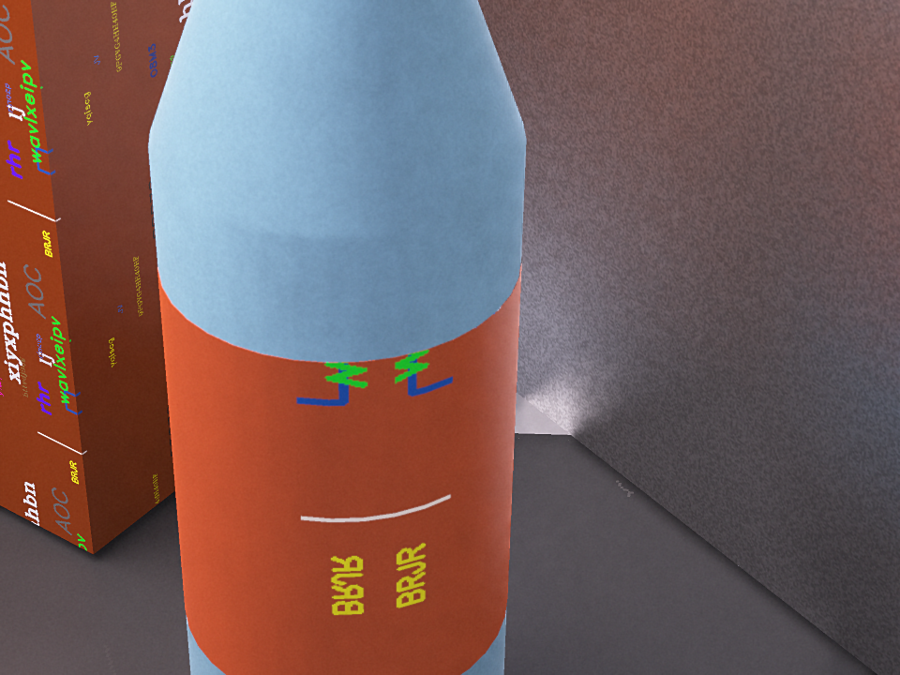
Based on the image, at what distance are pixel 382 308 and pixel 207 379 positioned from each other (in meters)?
0.034

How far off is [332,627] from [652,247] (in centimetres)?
12.7

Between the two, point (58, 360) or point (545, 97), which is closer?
point (58, 360)

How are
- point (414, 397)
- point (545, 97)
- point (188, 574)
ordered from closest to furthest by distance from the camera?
point (414, 397) < point (188, 574) < point (545, 97)

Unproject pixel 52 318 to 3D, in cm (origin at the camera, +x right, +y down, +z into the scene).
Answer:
(-8.0, -0.4, 41.3)

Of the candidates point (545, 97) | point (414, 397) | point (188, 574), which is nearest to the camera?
point (414, 397)

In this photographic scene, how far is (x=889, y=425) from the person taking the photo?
392 millimetres

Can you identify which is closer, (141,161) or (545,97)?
(141,161)

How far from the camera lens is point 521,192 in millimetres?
325

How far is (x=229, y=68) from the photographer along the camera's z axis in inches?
11.80

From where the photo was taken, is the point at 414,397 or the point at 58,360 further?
the point at 58,360

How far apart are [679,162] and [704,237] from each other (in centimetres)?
1.6

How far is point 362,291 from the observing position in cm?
30.7

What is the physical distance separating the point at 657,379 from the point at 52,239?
0.136 metres

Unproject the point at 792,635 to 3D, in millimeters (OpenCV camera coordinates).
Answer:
(72, 63, 433)

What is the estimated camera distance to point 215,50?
0.989ft

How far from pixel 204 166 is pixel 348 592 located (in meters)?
0.080

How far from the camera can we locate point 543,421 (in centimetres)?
48.9

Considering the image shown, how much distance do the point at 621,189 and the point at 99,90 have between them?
0.113 meters

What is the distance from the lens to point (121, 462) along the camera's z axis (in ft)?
1.455

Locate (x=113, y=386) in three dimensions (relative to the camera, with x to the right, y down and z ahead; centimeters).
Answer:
(-7.1, 1.0, 43.2)

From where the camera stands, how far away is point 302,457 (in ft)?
1.069

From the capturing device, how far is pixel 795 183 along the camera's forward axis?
39.0 centimetres
